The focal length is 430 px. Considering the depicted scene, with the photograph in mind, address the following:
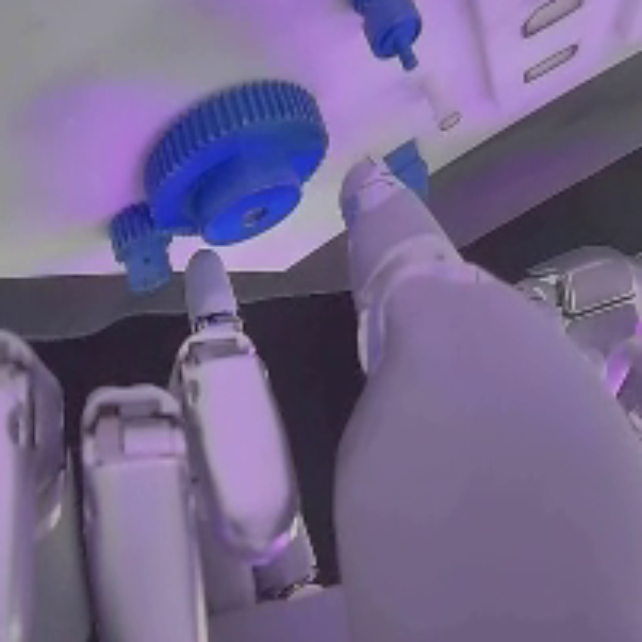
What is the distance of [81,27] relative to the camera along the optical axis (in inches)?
2.72

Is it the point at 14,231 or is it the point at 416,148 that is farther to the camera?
the point at 416,148

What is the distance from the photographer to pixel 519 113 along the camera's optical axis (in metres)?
0.21

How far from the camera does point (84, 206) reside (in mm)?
122

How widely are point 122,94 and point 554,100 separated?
22.6cm

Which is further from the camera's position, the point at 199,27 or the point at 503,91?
the point at 503,91

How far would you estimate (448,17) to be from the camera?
0.12 metres

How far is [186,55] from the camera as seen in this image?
91 mm

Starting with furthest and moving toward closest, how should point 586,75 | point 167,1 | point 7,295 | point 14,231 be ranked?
point 586,75
point 7,295
point 14,231
point 167,1

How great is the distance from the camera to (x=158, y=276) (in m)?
0.14

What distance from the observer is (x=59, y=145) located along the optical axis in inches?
3.69

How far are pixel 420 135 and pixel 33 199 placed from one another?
16.0 centimetres

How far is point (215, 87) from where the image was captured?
0.11 meters

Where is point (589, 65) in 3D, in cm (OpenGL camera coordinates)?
(13.2, 10.3, -17.5)

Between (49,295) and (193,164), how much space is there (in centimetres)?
11.5

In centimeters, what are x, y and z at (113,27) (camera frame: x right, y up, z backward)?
(-4.2, 4.7, -7.3)

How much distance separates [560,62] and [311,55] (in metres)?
0.11

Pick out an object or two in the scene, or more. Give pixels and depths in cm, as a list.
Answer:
- toothed gear [237, 158]: 11.6 cm
